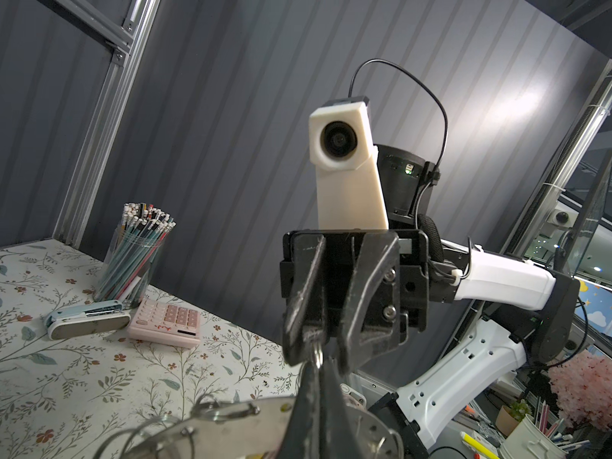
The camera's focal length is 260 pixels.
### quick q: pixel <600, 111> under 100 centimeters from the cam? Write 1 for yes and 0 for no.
1

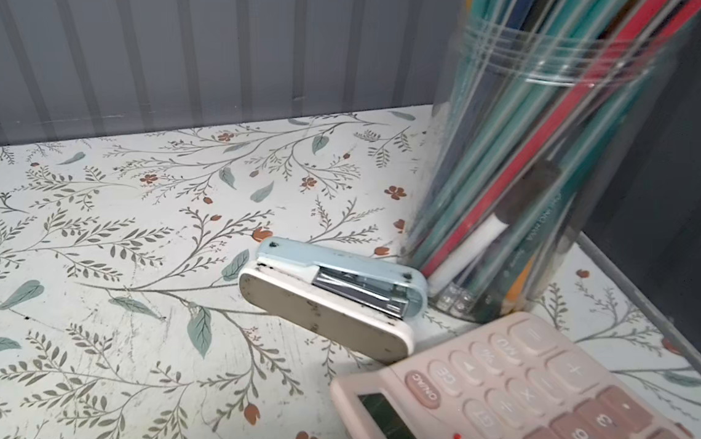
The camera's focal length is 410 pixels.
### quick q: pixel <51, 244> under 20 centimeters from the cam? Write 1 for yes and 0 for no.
0

